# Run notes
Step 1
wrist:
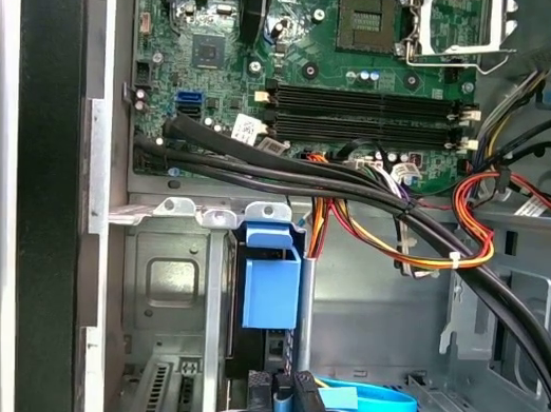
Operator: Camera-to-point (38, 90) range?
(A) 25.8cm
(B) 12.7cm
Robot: (B)
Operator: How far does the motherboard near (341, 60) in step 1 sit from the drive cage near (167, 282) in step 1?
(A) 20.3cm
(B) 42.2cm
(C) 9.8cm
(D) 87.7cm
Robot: (A)
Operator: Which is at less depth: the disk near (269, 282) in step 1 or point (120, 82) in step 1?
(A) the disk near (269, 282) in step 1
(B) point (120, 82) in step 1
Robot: (A)
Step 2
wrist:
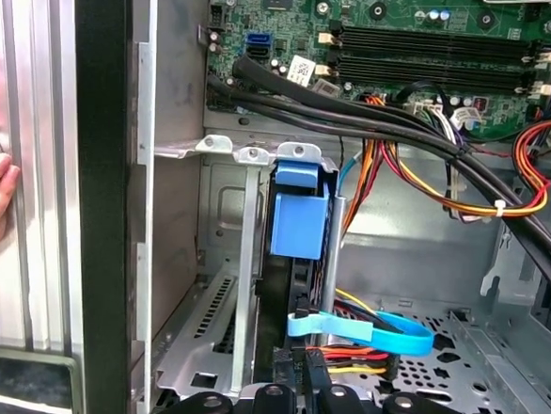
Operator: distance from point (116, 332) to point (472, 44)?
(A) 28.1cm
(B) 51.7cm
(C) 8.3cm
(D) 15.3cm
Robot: (A)
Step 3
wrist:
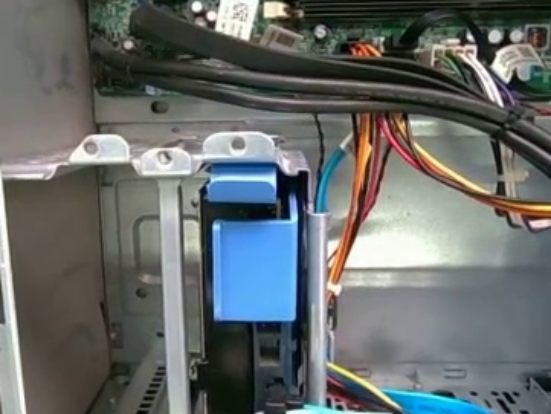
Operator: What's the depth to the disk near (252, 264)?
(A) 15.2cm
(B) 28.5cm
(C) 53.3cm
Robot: (A)
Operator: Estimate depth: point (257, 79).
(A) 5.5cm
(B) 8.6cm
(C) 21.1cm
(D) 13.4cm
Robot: (C)
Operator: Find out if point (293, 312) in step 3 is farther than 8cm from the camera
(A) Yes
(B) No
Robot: (A)
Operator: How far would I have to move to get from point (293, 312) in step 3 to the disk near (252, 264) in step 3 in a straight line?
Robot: 1.6cm.
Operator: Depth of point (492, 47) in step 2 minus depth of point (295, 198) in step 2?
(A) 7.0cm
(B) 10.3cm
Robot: (B)
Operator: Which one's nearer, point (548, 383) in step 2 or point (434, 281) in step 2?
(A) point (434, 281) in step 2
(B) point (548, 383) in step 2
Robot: (B)
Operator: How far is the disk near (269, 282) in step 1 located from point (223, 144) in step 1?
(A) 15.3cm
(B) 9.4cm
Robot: (B)
